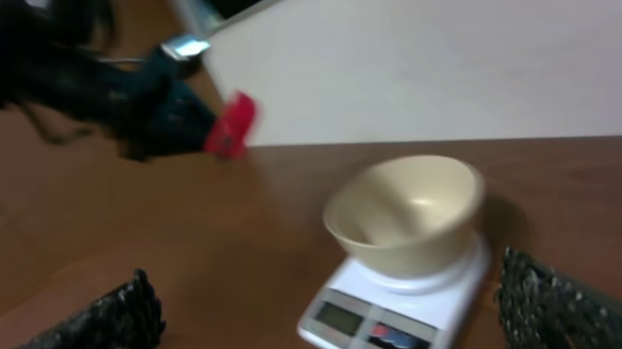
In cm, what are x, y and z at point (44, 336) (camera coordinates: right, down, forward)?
(-5.0, 3.1, 6.6)

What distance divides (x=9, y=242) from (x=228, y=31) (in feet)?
2.35

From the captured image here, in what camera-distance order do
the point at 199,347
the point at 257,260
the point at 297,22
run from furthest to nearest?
the point at 297,22 > the point at 257,260 > the point at 199,347

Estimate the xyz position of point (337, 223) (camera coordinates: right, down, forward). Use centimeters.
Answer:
(2.9, 5.5, 38.8)

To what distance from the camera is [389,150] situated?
2.315 feet

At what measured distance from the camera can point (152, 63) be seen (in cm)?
30.0

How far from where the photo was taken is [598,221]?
0.37 meters

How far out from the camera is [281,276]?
1.619ft

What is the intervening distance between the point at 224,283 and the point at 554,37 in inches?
23.40

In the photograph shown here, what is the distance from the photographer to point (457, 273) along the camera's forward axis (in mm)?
345

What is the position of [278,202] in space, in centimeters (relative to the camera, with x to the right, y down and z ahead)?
(-6.5, 5.7, 69.7)

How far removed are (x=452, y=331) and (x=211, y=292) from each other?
35.5 cm

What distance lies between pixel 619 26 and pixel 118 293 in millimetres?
586

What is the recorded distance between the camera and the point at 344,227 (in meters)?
0.40

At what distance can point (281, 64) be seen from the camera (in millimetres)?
846

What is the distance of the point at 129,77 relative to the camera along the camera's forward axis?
0.29 m

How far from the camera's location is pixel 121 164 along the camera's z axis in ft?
3.01

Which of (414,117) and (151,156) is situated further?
(414,117)

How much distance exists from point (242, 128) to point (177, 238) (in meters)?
0.51

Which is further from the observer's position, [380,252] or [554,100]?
[554,100]

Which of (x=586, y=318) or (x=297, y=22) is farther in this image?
(x=297, y=22)

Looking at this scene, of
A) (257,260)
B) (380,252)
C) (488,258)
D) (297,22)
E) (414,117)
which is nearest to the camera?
(380,252)

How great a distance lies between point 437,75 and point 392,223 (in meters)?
0.32
